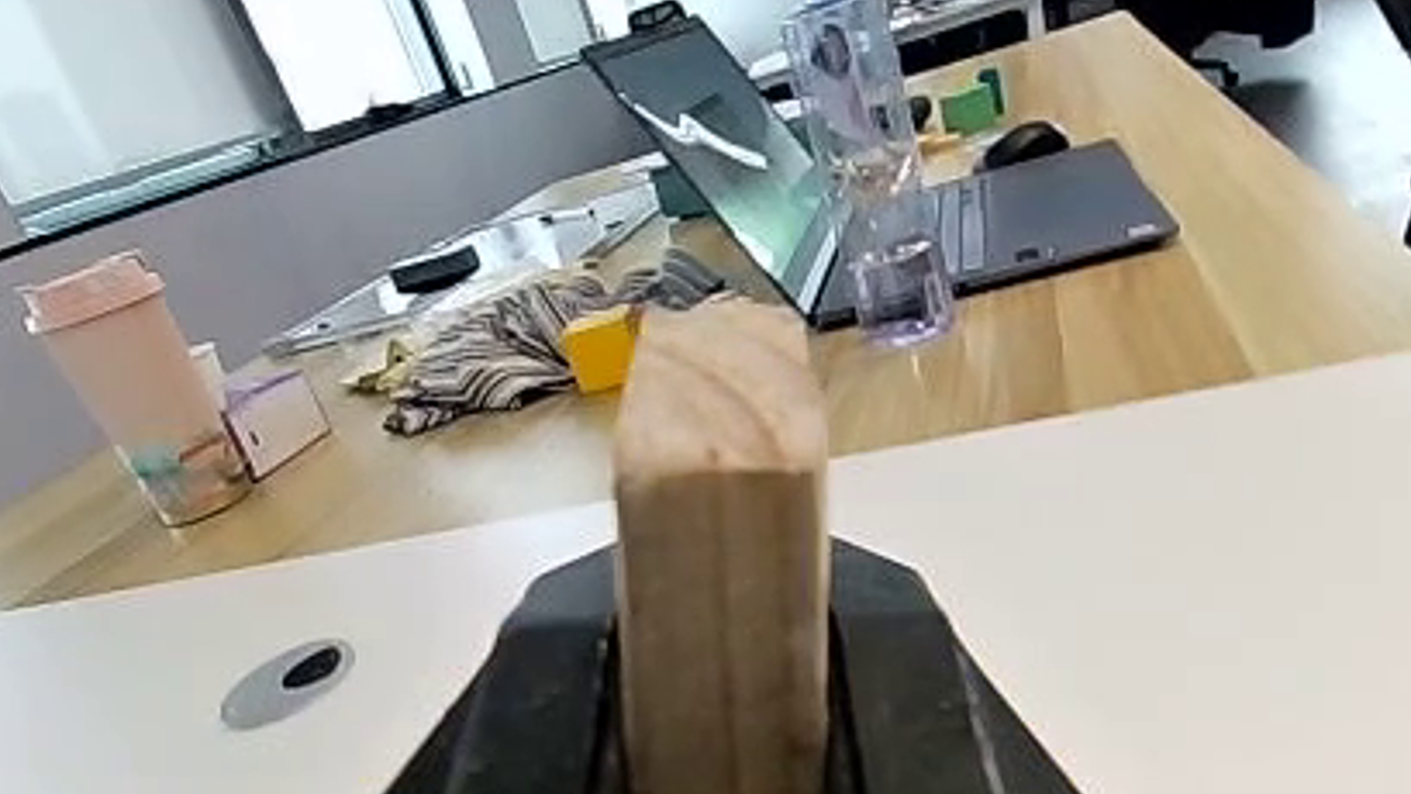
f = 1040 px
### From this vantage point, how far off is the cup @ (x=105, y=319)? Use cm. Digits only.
69.6

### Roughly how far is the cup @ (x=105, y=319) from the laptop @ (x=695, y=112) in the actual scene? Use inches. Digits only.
17.3

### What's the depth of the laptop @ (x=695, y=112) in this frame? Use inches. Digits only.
31.2

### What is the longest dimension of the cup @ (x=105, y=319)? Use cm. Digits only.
17.9

